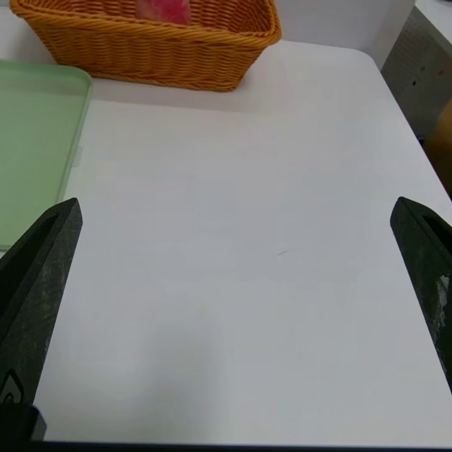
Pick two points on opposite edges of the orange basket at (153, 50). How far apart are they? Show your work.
Physical size ≈ 25.3 cm
Opposite edges: (44, 46), (269, 46)
Size in pixels = 269 - 44 = 225 px
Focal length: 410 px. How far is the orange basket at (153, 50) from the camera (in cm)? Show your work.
Distance = focal length × physical size / size in pixels = 410 × 25.3 / 225 = 46.1 cm
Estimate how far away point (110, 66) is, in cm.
48.5
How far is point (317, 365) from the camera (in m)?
0.30
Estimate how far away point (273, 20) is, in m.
0.46
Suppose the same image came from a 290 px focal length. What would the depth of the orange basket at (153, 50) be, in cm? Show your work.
Distance = focal length × physical size / size in pixels = 290 × 25.3 / 225 = 32.6 cm
